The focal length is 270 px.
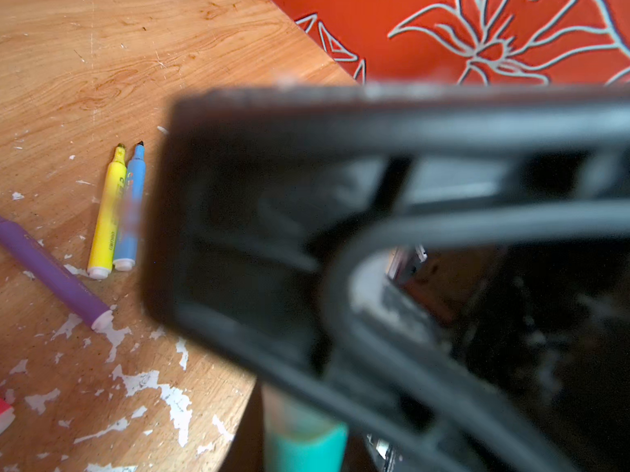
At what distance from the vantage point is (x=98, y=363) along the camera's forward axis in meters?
0.184

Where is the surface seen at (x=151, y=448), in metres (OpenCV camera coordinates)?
(-0.038, 0.046, 0.063)

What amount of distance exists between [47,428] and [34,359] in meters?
0.041

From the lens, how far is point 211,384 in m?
0.215

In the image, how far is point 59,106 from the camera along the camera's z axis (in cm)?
23.6

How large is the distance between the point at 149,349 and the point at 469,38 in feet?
2.087

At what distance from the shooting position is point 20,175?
200mm

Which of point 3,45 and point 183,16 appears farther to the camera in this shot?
point 183,16

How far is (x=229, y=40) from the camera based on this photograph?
1.303 feet

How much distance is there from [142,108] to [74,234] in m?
0.149

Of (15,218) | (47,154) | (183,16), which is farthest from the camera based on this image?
(183,16)

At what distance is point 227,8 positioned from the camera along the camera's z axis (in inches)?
16.84

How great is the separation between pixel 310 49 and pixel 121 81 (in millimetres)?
341

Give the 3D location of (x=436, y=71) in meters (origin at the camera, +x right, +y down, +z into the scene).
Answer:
(0.233, -0.299, 0.544)

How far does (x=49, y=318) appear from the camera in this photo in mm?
179

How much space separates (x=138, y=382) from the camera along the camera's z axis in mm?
192

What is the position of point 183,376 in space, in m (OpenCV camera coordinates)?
(-0.102, 0.101, 0.207)

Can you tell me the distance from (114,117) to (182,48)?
0.149 m

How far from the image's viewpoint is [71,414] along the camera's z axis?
168 millimetres

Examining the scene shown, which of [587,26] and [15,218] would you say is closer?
[15,218]

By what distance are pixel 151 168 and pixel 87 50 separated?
6.06 inches

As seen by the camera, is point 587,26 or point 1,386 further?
point 587,26

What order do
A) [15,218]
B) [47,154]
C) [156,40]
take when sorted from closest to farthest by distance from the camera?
[15,218]
[47,154]
[156,40]
